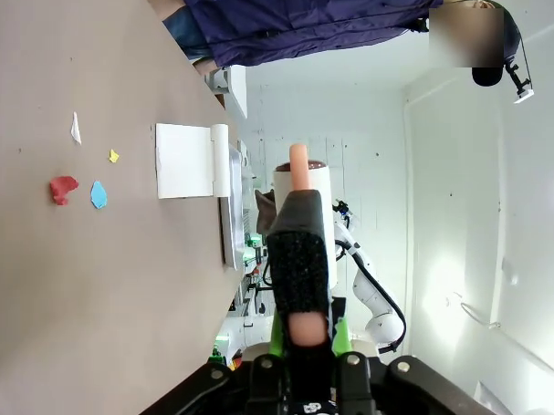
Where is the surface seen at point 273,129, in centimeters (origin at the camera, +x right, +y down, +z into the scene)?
(-4.9, -100.0, 419.5)

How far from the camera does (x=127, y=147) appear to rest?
335 millimetres

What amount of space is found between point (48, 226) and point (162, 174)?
23.7cm

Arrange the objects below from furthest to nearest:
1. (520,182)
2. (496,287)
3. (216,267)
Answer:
(496,287) > (520,182) > (216,267)

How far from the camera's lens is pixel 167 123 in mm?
475

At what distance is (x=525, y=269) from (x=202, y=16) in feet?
8.127

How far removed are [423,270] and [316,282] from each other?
4102mm

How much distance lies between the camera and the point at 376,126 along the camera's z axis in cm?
413.1

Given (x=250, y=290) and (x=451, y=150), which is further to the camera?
(x=451, y=150)

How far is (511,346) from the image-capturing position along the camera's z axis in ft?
6.334

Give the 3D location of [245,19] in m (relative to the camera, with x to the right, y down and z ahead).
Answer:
(-0.066, -0.393, 0.616)

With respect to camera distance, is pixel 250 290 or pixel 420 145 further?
pixel 420 145

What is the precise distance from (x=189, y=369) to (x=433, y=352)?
3.651 m

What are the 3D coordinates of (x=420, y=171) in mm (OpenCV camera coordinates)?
(1752, -455, 3788)

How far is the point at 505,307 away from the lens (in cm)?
209.1

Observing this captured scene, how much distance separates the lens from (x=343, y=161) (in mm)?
4182

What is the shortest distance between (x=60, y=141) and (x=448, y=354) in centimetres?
369.3

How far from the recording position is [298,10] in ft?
1.985

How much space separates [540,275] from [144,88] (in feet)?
8.007

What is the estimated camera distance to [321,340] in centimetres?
9.8

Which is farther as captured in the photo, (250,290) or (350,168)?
(350,168)

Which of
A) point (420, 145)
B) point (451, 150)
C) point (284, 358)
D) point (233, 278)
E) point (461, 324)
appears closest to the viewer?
point (284, 358)

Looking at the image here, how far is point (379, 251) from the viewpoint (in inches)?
164.89
